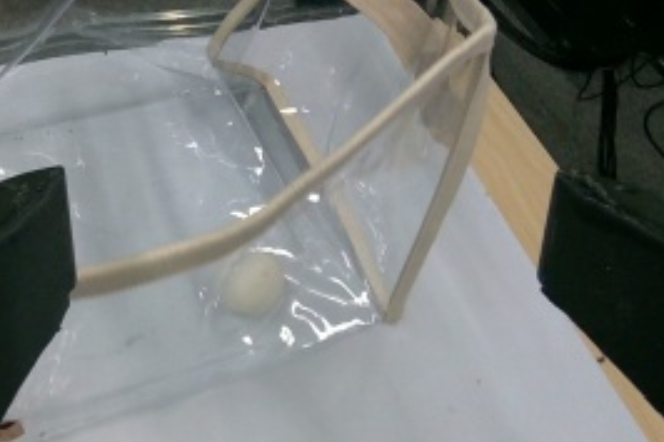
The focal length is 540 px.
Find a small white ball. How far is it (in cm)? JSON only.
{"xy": [253, 283], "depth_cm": 34.2}
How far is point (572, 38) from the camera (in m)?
1.443
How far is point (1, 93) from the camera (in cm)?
39.3
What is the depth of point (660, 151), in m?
1.338
